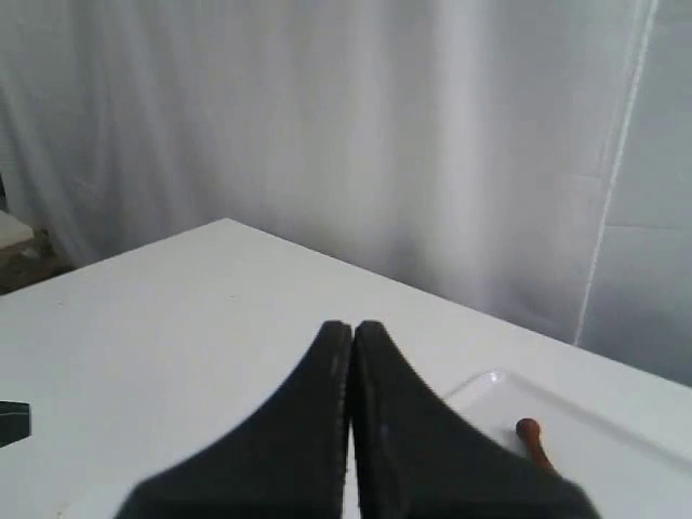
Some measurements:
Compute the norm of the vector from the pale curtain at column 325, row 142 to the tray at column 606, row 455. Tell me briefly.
That's roughly 64.9 centimetres.
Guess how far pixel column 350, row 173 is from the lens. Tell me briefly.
Close to 95.4 centimetres.
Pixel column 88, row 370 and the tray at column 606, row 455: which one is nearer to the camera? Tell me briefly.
Going with the tray at column 606, row 455.
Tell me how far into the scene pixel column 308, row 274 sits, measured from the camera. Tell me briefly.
Somewhere near 97.7 centimetres.
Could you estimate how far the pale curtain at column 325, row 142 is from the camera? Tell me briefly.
It's roughly 96.3 centimetres from the lens.
